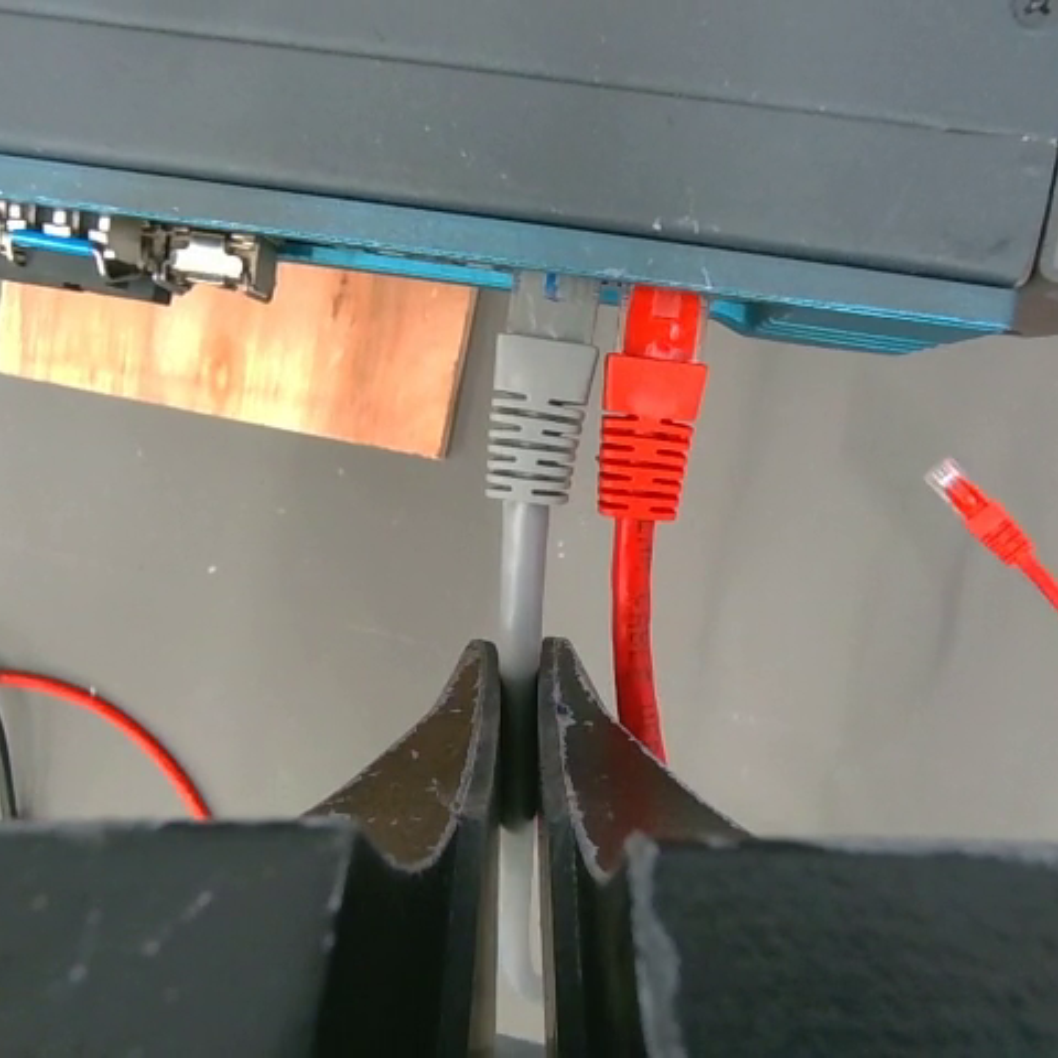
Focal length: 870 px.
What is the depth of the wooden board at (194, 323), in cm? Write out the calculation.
True span ≈ 22.3 cm
Edges: (5, 287), (459, 374)
Span in pixels = √((459 - 5)² + (374 - 287)²) = 462 px
Distance = focal length × true span / span in pixels = 870 × 22.3 / 462 = 42.0 cm
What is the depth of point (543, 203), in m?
0.104
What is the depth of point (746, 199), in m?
0.103
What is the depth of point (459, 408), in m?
0.402
